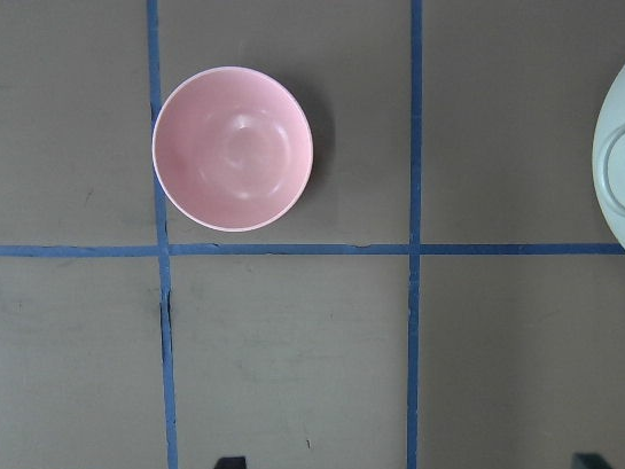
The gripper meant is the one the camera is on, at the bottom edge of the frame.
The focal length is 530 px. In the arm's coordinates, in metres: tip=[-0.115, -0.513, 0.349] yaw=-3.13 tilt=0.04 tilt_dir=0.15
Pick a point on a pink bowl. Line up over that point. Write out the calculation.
Pink bowl: pixel (232, 142)
Spot straight below the gripper: (392, 296)
Error right in the picture ≈ -0.145 m
Error up in the picture ≈ 0.145 m
Picture right, in the arm's axes = (cos(yaw), sin(yaw)) = (cos(-3.13), sin(-3.13)) = (-1.000, -0.012)
Picture up, in the arm's axes = (-sin(yaw), cos(yaw)) = (0.012, -1.000)
Move = error right · picture right + error up · picture up = -0.145 · (-1.000, -0.012) + 0.145 · (0.012, -1.000) = (0.147, -0.143) m
New position = tip + move = (-0.115, -0.513) + (0.147, -0.143) = (0.032, -0.656) m
Length of the move = √(0.147² + (-0.143)²) = 0.205 m
Lined up before moving (within 0.02 m)? 0.205 ≥ 0.02, so no
